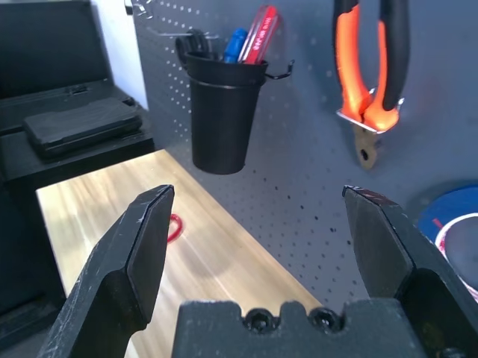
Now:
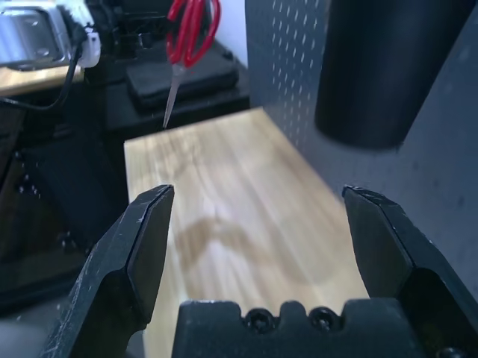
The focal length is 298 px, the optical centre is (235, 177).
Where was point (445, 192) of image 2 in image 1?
[282, 195]
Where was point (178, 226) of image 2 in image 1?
hidden
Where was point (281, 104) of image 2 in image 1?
[179, 144]
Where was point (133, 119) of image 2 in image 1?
[37, 167]
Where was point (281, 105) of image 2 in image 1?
[180, 146]
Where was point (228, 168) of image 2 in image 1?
hidden
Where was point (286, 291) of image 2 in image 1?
[195, 286]
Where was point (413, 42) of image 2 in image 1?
[232, 117]
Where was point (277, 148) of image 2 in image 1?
[180, 180]
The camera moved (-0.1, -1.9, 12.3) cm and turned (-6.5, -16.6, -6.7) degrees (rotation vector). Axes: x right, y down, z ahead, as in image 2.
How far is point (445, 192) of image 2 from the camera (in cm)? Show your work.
Match in image 1: (282, 195)
Lens distortion: small
Corrected for the turn = (282, 195) rotated by (6.5, 16.6, 6.7) degrees = (377, 172)
Disparity in x = 377 - 445 = -68 px
Pixels from centre = 377 - 235 = 142 px
Depth = (focal length × move right - pixels from centre × move ahead) / disparity = (298 × (-0.1) - 142 × 12.3) / (-68) = (-29.8 - 1746.6) / (-68) = -1776.4 / (-68) = 26.1 cm
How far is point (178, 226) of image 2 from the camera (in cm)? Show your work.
Match in image 1: hidden, so can't triangulate
Estimated depth ≈ 41.1 cm
